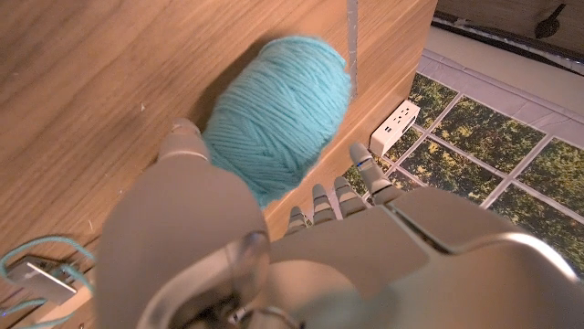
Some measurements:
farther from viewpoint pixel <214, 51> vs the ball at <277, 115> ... pixel <214, 51>
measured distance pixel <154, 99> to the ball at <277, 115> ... 107 mm
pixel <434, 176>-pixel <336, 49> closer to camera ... pixel <336, 49>
